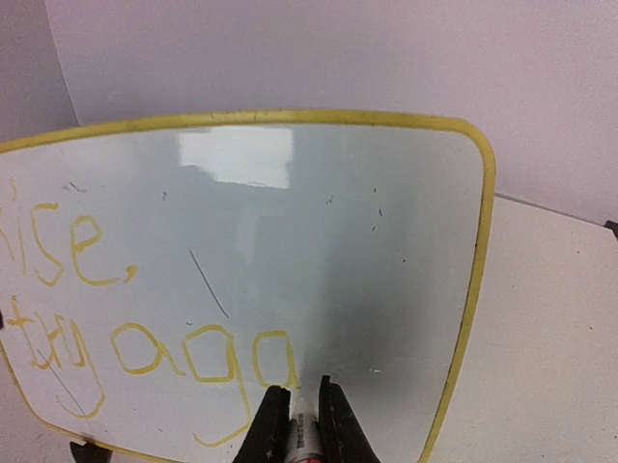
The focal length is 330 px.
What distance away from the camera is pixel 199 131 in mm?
123

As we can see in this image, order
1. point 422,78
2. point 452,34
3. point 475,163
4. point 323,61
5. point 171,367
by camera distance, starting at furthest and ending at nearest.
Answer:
point 323,61 > point 422,78 > point 452,34 > point 171,367 > point 475,163

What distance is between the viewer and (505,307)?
28.6 cm

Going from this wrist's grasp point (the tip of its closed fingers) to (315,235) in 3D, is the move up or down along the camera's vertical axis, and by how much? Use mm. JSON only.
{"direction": "up", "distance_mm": 50}

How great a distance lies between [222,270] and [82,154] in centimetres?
8.5

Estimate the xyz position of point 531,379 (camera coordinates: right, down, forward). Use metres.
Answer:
(0.205, 0.132, 0.229)

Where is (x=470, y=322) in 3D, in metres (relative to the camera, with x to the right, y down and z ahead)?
(0.079, 0.042, 0.139)

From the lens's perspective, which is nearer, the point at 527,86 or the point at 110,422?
the point at 110,422

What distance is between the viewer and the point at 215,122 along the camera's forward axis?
0.122m

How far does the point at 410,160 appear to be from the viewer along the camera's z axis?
0.402ft

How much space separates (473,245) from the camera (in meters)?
0.130

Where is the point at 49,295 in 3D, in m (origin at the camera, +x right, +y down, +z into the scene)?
(-0.141, 0.035, 0.147)

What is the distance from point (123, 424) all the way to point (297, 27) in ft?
1.545

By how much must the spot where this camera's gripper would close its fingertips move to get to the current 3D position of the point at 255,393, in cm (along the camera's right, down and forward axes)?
(-2.5, 2.9, 5.7)

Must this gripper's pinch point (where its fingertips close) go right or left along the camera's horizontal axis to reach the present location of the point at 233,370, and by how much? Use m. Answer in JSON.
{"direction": "left", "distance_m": 0.036}

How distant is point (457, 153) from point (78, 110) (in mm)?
835

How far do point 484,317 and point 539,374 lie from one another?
0.262ft

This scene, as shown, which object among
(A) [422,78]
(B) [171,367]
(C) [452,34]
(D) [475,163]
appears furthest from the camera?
(A) [422,78]

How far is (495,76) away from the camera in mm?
344

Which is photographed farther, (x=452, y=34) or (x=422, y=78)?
(x=422, y=78)

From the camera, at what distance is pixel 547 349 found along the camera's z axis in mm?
247

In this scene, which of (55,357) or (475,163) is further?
(55,357)

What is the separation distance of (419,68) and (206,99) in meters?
0.346

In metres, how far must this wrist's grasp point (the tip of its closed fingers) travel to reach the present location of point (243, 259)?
0.063

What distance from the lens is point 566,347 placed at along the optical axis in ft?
0.804

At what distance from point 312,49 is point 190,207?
37.0 cm

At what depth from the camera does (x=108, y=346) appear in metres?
0.152
